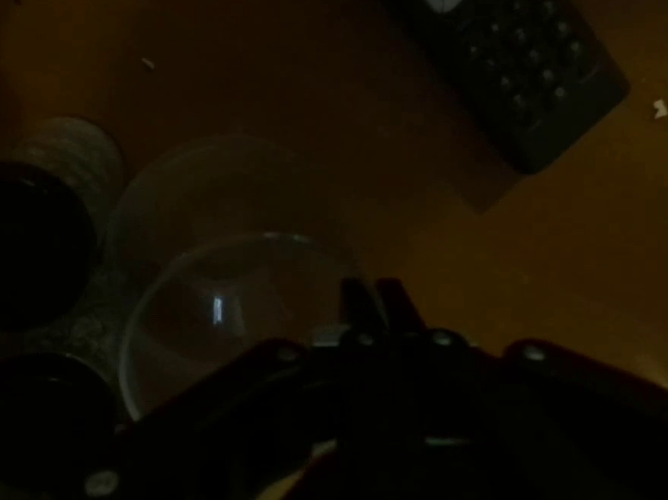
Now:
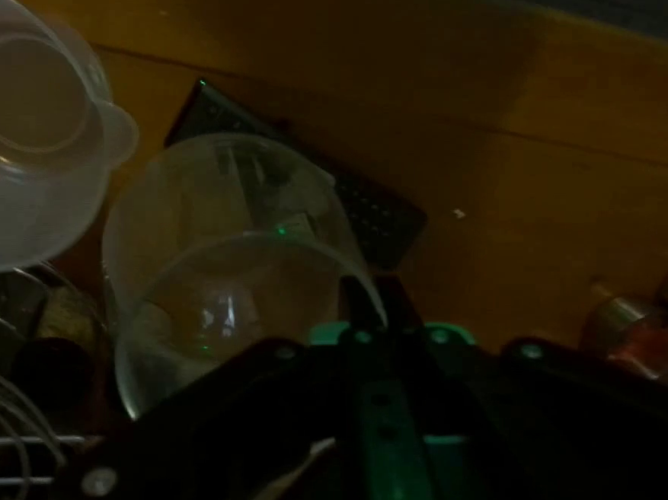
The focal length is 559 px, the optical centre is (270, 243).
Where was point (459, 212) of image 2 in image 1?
[661, 107]
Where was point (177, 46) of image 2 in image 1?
out of view
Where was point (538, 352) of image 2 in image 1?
on the gripper
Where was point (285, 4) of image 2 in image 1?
out of view
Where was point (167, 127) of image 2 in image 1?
out of view
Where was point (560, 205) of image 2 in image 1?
out of view
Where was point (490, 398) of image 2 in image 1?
on the gripper
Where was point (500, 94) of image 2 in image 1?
out of view
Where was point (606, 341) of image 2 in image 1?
out of view
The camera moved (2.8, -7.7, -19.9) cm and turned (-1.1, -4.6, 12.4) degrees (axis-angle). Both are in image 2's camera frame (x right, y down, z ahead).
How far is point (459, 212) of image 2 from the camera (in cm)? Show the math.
Match in image 1: (661, 107)
Lens distortion: small
Corrected for the turn = (661, 107) rotated by (1.1, 4.6, -12.4) degrees = (691, -4)
Parallax in x = 691 - 459 = 232 px
Pixels from centre = 691 - 270 = 421 px
Depth = (focal length * move right - pixels from centre * move ahead) / parallax = (559 * 2.8 - 421 * (-19.9)) / 232 = (1565.2 - (-8377.9)) / 232 = 9943.1 / 232 = 42.9 cm
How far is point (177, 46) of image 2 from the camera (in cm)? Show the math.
Match in image 1: out of view, so can't triangulate
Depth by eye: about 35.7 cm
